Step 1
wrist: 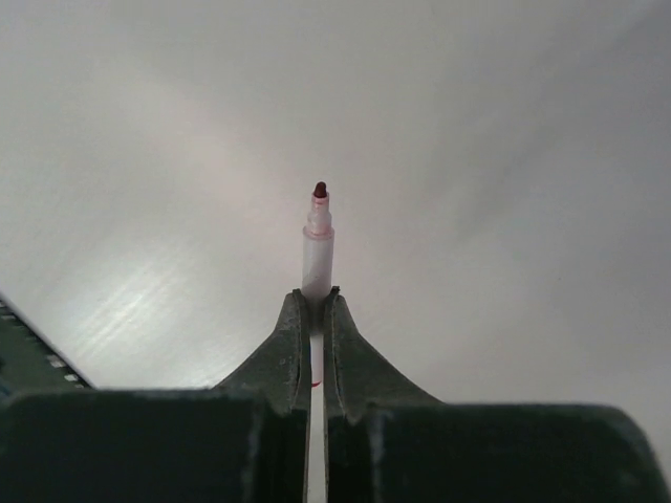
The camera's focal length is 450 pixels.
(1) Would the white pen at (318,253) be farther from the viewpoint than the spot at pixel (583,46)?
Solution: no
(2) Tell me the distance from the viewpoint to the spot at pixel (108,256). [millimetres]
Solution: 246
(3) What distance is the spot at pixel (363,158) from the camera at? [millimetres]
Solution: 196
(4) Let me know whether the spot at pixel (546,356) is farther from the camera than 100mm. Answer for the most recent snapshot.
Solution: yes
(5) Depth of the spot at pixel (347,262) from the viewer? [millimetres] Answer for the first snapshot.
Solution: 216
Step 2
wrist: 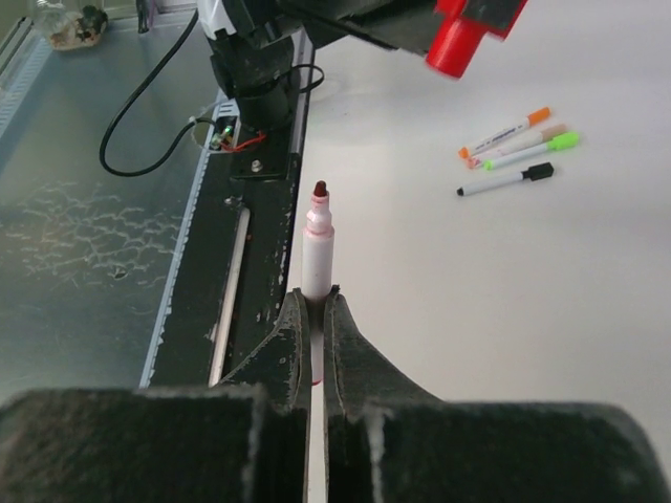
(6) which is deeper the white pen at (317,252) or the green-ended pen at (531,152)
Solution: green-ended pen
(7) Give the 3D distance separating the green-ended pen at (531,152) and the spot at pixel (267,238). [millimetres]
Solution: 308
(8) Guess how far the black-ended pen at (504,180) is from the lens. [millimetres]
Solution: 495
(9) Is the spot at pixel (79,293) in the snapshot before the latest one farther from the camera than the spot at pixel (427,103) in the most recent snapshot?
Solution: no
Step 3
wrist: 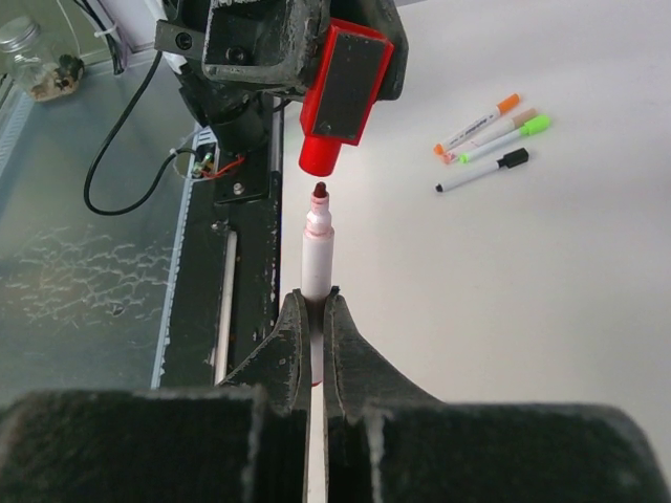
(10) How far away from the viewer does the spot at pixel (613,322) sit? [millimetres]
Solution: 391
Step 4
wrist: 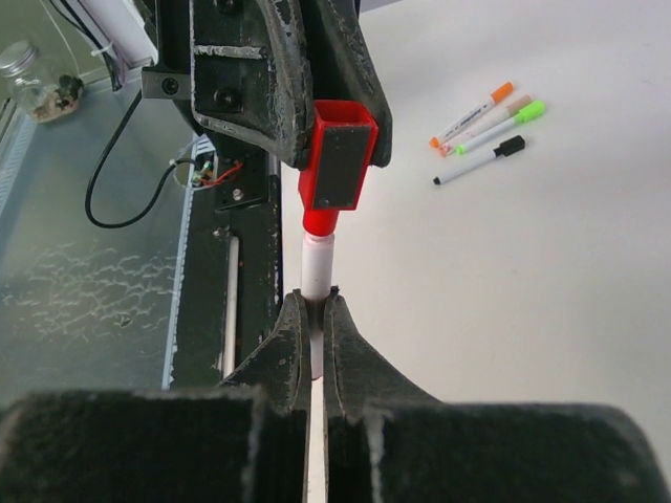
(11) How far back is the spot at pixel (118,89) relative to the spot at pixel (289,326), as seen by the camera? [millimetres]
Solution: 675
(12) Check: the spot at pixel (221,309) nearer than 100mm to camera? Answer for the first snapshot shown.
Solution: no
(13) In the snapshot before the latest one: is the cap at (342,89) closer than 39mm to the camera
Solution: no
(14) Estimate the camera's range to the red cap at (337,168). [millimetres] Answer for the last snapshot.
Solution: 101
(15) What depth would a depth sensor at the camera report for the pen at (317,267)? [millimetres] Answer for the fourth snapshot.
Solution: 126
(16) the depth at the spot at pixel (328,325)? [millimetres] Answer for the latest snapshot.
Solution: 114
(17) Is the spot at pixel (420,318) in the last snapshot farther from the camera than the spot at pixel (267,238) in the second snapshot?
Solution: no
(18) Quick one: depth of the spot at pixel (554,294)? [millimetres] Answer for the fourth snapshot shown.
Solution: 405
